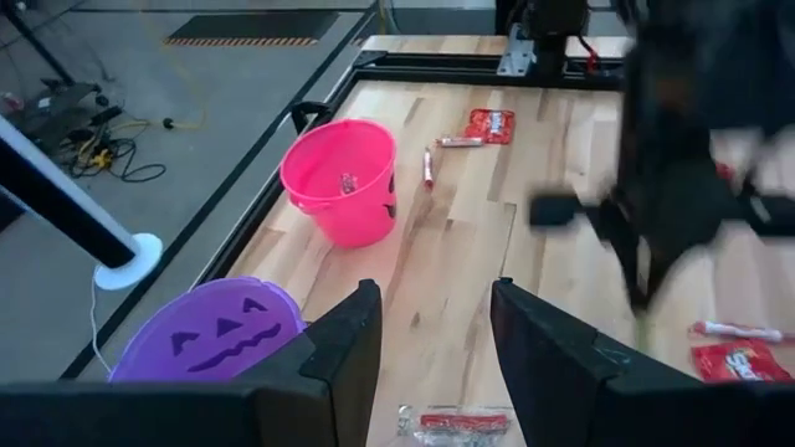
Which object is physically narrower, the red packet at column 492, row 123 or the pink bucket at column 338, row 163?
red packet
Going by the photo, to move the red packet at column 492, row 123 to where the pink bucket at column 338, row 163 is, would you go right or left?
left
